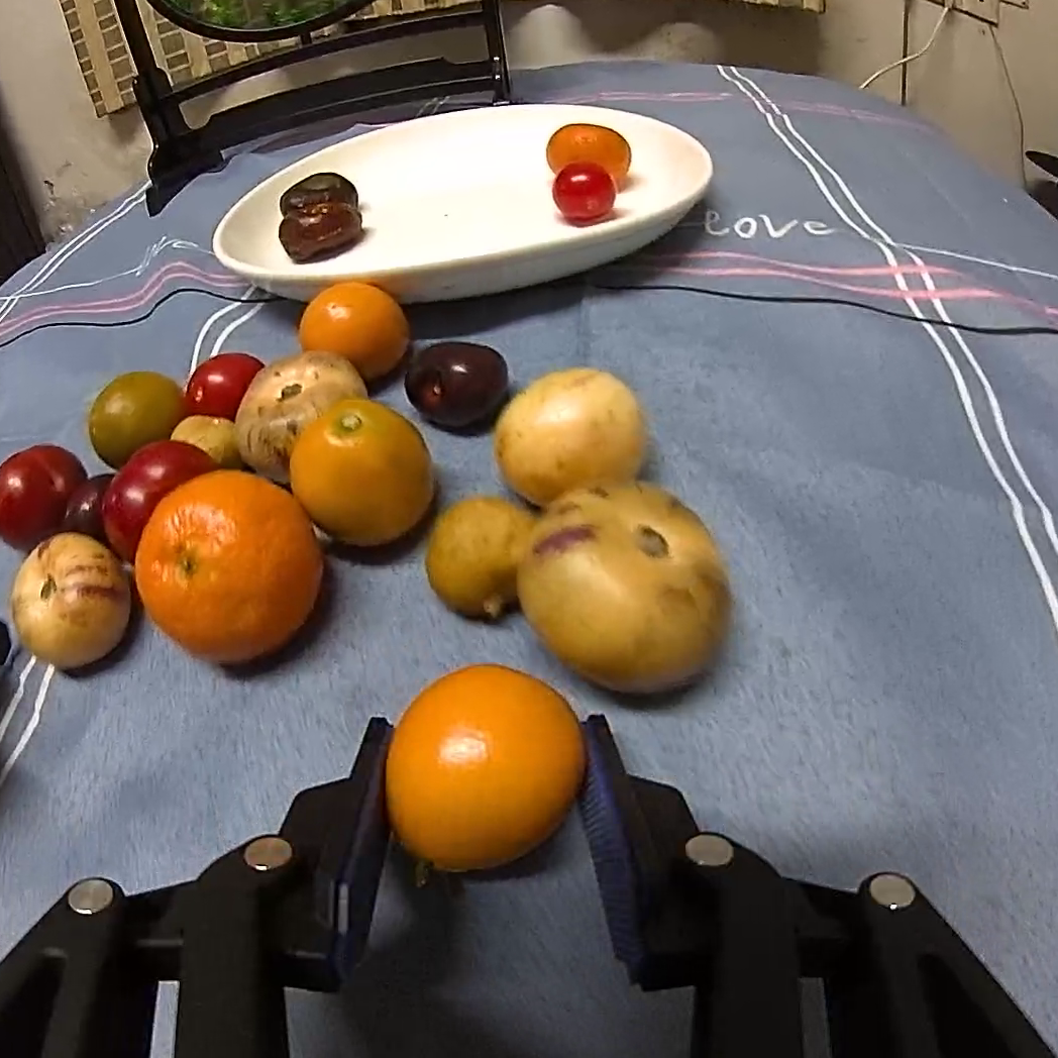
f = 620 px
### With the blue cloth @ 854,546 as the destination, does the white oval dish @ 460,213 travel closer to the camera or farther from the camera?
Closer

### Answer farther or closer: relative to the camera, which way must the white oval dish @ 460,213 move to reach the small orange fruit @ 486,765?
Closer

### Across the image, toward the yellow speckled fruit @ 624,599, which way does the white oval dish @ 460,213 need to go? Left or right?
Right

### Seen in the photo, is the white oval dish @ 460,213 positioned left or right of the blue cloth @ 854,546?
Left

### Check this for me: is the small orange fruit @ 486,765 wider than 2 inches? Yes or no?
No

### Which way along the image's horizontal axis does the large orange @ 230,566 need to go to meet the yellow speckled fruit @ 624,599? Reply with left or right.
Right

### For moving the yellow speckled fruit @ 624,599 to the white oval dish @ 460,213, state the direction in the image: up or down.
Up

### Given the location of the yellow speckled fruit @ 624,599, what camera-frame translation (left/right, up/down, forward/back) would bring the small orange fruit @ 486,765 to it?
1.0 inches right, 1.0 inches up, 0.6 inches forward

